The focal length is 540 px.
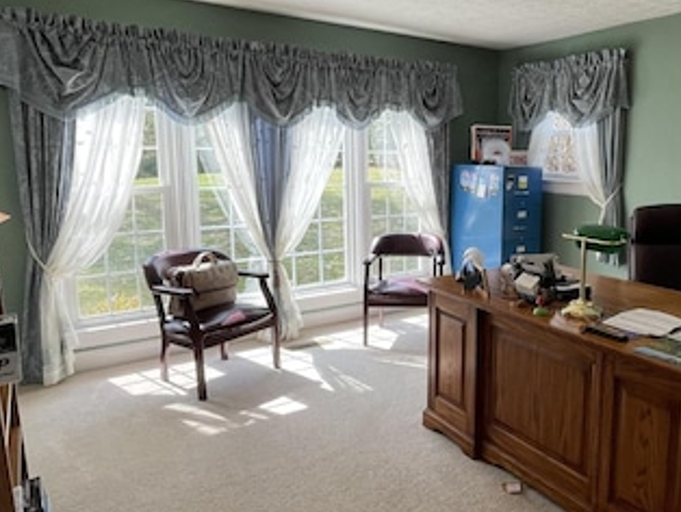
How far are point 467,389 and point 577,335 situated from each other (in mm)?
788

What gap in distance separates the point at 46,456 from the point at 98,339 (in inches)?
45.1

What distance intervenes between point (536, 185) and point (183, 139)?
274cm

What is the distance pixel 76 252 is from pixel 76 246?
4 centimetres

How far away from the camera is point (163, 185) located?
4.08 m

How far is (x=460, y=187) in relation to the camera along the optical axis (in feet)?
15.5

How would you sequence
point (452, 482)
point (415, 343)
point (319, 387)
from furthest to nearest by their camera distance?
point (415, 343) → point (319, 387) → point (452, 482)

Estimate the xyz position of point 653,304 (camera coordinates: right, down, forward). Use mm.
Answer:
(1361, 217, 2111)

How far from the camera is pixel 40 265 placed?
3.75m

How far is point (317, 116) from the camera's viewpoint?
4.27 m

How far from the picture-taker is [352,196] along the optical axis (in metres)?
4.66

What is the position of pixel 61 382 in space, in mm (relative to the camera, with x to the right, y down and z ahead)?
(-1563, 744, 3858)

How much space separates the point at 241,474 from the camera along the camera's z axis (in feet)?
8.70

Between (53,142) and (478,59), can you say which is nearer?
(53,142)

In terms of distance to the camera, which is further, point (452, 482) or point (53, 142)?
point (53, 142)

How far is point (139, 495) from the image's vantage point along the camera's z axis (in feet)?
8.52

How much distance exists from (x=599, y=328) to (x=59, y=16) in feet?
11.3

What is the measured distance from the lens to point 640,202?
3680 mm

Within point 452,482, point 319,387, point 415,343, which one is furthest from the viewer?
point 415,343

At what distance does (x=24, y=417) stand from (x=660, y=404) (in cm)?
319

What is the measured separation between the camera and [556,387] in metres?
2.02

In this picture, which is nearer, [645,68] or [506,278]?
[506,278]

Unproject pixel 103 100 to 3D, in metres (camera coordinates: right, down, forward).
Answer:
(-1.34, -0.95, 3.71)
